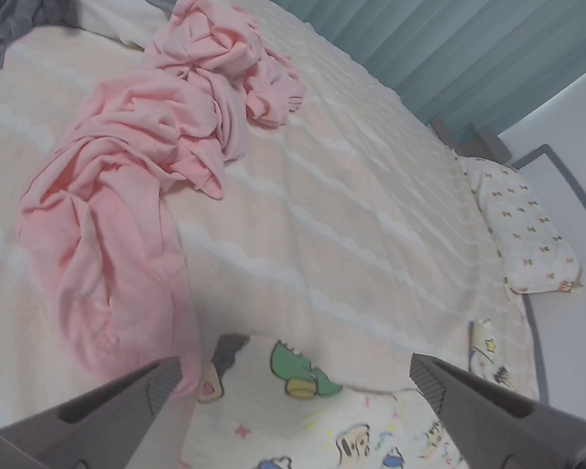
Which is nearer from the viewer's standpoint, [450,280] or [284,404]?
[284,404]

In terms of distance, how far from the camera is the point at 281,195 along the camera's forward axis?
0.23m

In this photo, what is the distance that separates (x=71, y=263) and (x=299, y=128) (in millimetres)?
293

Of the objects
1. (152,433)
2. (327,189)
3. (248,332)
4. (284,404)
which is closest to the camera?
(152,433)

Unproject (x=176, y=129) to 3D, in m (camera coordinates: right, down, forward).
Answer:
(-0.079, -0.072, 0.151)

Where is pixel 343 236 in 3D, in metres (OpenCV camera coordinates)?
(0.053, 0.002, 0.255)

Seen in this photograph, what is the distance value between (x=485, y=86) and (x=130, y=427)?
1.73m

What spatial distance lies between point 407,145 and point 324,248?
51.4cm

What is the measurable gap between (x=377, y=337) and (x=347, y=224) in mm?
122

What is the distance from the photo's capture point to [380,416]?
161 mm

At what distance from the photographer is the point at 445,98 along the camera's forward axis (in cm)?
115.0

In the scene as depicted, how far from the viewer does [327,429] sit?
134 mm

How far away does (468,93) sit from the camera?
1.10m

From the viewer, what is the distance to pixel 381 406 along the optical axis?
0.549 ft

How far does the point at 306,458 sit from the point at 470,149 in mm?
1629

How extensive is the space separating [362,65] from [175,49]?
1.22 meters

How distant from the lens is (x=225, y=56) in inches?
6.48

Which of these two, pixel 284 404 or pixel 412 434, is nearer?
pixel 284 404

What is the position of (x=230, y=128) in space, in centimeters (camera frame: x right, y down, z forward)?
(-5.2, -8.8, 19.2)

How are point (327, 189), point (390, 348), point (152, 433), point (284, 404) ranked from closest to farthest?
point (152, 433) → point (284, 404) → point (390, 348) → point (327, 189)

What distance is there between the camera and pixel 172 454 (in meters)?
0.10

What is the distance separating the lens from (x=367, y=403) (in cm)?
16.2

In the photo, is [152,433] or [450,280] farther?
[450,280]
